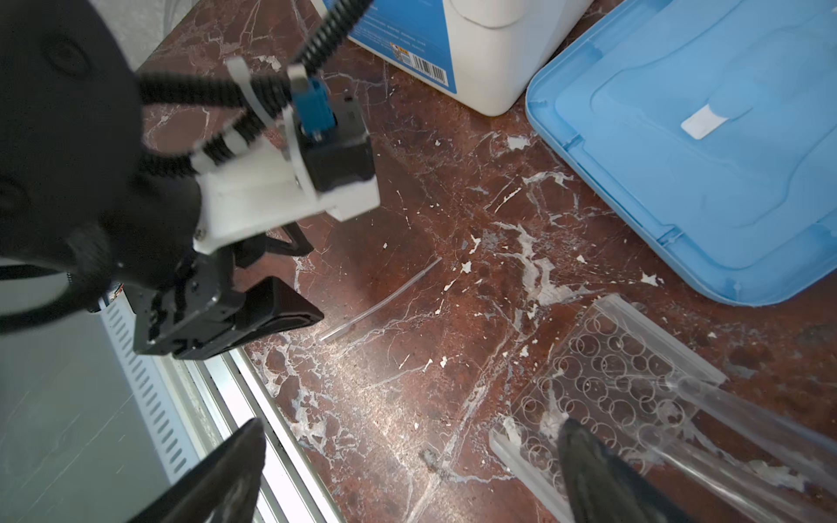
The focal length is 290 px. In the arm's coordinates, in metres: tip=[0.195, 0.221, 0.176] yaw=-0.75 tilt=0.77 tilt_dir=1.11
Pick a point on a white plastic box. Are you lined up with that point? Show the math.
White plastic box: at (475, 48)
Where the gripper would land if it went straight down: (456, 378)
Offset right in the image ≈ 0.034 m
Offset up in the image ≈ 0.231 m
Image right, in the arm's axes = (cos(yaw), sin(yaw)) = (cos(-0.75), sin(-0.75)) = (0.732, -0.682)
Image up, in the arm's axes = (-sin(yaw), cos(yaw)) = (0.682, 0.732)
Move = offset right × image right + offset up × image up = 0.034 × (0.732, -0.682) + 0.231 × (0.682, 0.732) = (0.182, 0.146) m
Target = tip + move = (0.195, 0.221) + (0.182, 0.146) = (0.377, 0.367) m
Distance to move = √(0.182² + 0.146²) = 0.233 m
Lined up (within 0.02 m)? 0.233 ≥ 0.02, so no
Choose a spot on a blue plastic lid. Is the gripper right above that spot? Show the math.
Blue plastic lid: at (684, 106)
Where the gripper would land if it went straight down: (456, 378)
Offset right in the image ≈ 0.201 m
Offset up in the image ≈ 0.207 m
Image right, in the arm's axes = (cos(yaw), sin(yaw)) = (cos(-0.75), sin(-0.75)) = (0.732, -0.682)
Image up, in the arm's axes = (-sin(yaw), cos(yaw)) = (0.682, 0.732)
Move = offset right × image right + offset up × image up = 0.201 × (0.732, -0.682) + 0.207 × (0.682, 0.732) = (0.288, 0.014) m
Target = tip + move = (0.195, 0.221) + (0.288, 0.014) = (0.483, 0.235) m
Distance to move = √(0.288² + 0.014²) = 0.288 m
Lined up (within 0.02 m)? 0.288 ≥ 0.02, so no
